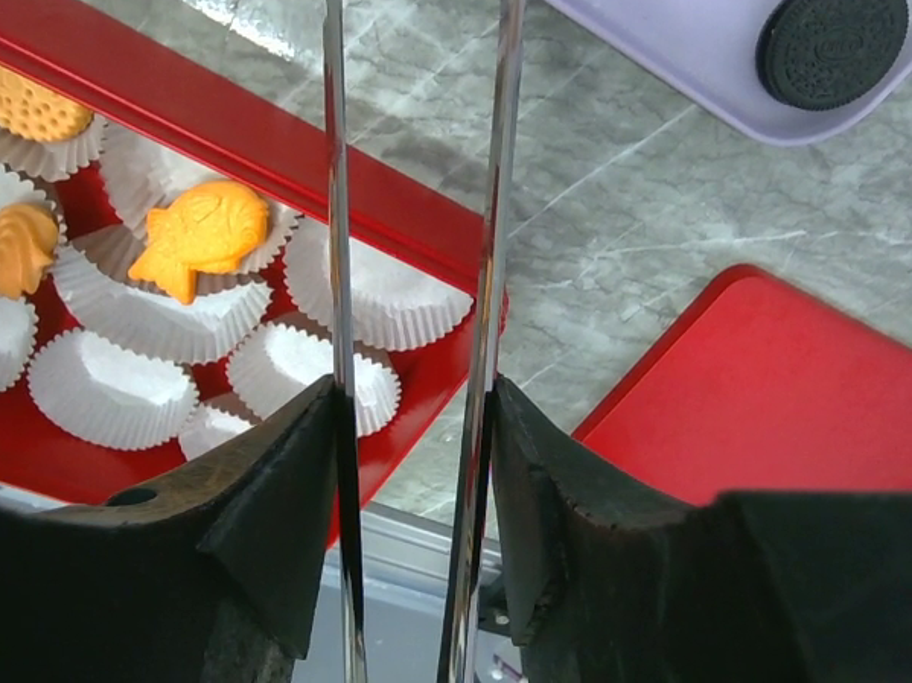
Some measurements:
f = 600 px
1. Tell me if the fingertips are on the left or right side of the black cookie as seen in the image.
left
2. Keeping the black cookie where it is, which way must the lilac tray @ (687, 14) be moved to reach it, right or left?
right
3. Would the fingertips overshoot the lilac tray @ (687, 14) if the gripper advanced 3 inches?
No.
